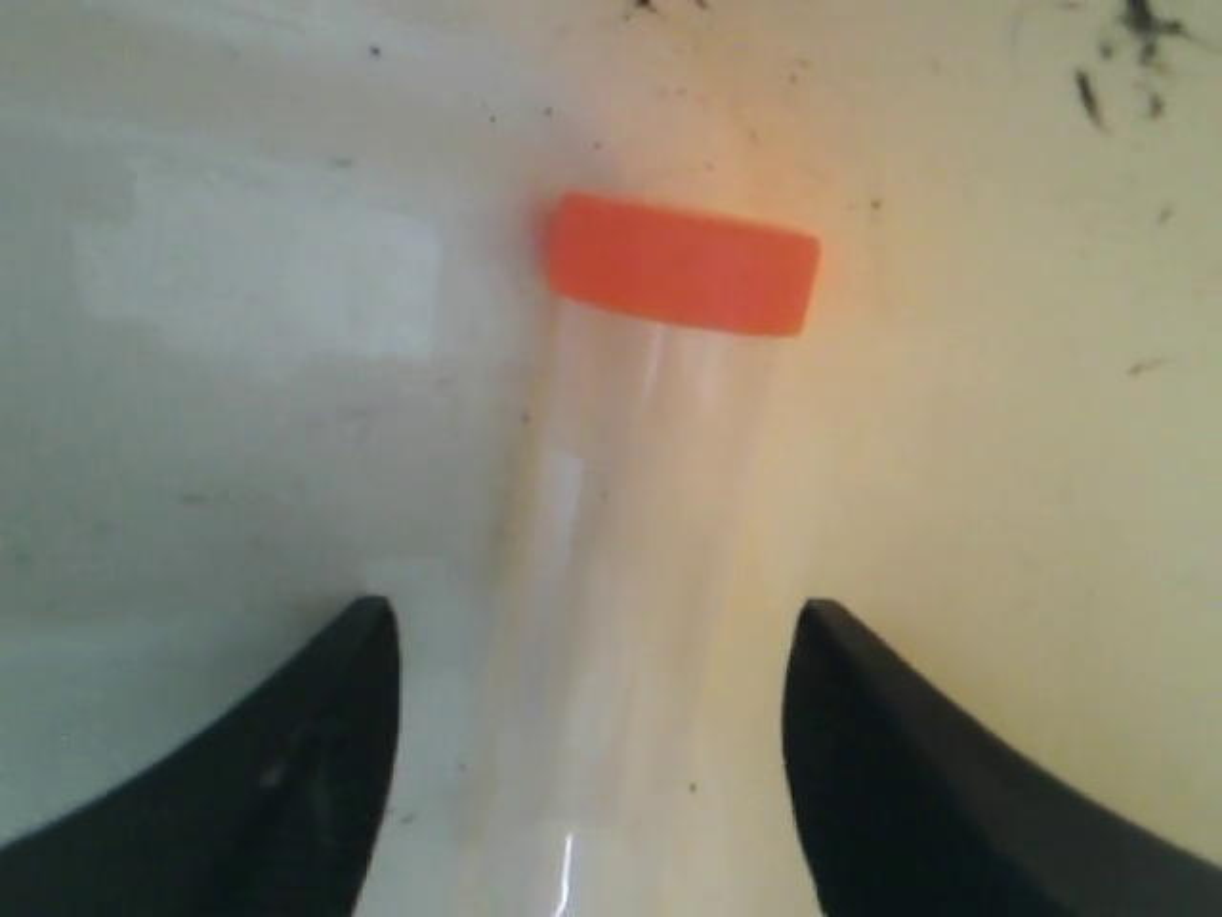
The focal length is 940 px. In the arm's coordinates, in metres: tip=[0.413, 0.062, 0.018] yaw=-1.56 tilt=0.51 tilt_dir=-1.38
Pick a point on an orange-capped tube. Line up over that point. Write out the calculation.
Orange-capped tube: pixel (646, 415)
Spot straight below the gripper: (524, 593)
Gap right in the image ≈ 0.017 m
Gap up in the image ≈ 0.027 m
Image right, in the arm's axes = (cos(yaw), sin(yaw)) = (cos(-1.56), sin(-1.56)) = (0.011, -1.000)
Image up, in the arm's axes = (-sin(yaw), cos(yaw)) = (1.000, 0.011)
Move = gap right × image right + gap up × image up = 0.017 × (0.011, -1.000) + 0.027 × (1.000, 0.011) = (0.027, -0.017) m
Goal = tip + move = (0.413, 0.062) + (0.027, -0.017) = (0.440, 0.045) m
Distance to move = √(0.027² + (-0.017)²) = 0.032 m
Lined up before moving (within 0.02 m)? 0.032 ≥ 0.02, so no
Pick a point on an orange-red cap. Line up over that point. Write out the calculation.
Orange-red cap: pixel (621, 256)
Spot straight below the gripper: (524, 593)
Gap right in the image ≈ 0.008 m
Gap up in the image ≈ 0.051 m
Image right, in the arm's axes = (cos(yaw), sin(yaw)) = (cos(-1.56), sin(-1.56)) = (0.011, -1.000)
Image up, in the arm's axes = (-sin(yaw), cos(yaw)) = (1.000, 0.011)
Move = gap right × image right + gap up × image up = 0.008 × (0.011, -1.000) + 0.051 × (1.000, 0.011) = (0.051, -0.007) m
Goal = tip + move = (0.413, 0.062) + (0.051, -0.007) = (0.464, 0.055) m
Distance to move = √(0.051² + (-0.007)²) = 0.051 m
Lined up before moving (within 0.02 m)? 0.051 ≥ 0.02, so no
